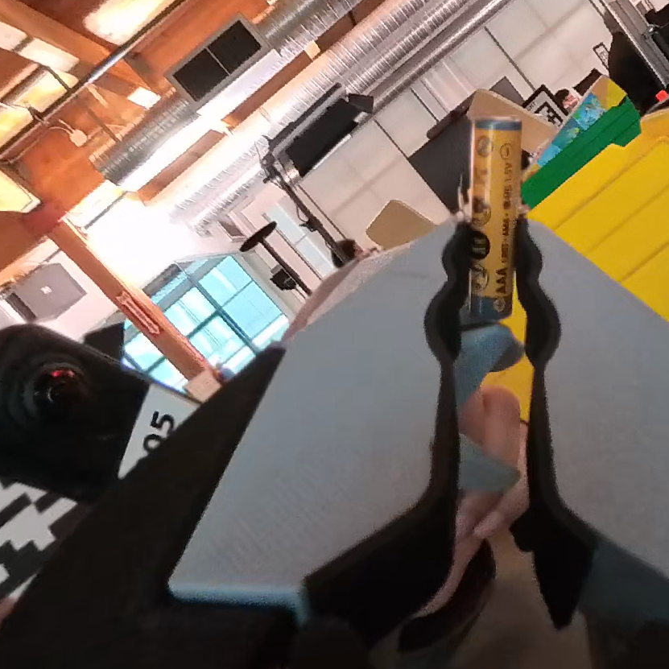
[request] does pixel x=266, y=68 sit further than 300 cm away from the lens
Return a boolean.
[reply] true
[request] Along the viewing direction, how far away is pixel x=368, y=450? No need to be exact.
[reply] ~8 cm
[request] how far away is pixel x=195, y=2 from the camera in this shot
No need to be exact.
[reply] ~517 cm
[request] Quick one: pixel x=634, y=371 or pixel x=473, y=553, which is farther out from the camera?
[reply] pixel x=473, y=553
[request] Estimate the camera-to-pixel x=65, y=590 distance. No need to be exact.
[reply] ~7 cm
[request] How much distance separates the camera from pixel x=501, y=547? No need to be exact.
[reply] ~33 cm
